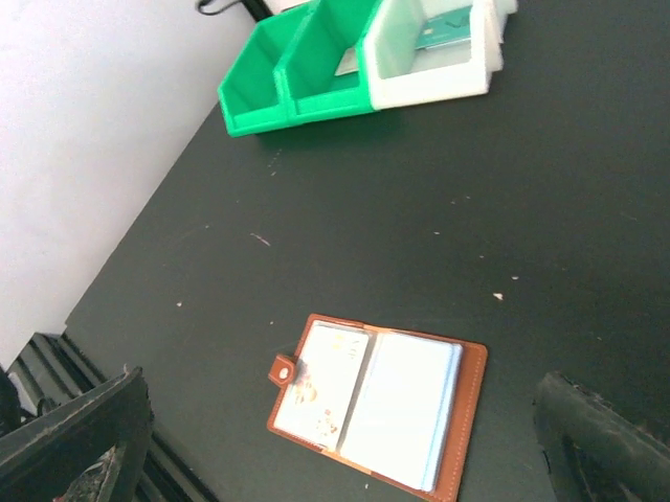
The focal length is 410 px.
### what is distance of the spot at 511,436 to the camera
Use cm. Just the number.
24.9

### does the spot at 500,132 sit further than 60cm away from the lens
no

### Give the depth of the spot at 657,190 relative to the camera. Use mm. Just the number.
275

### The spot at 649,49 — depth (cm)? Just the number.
33.3

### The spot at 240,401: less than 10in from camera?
no

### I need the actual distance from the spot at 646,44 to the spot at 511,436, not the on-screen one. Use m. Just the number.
0.335

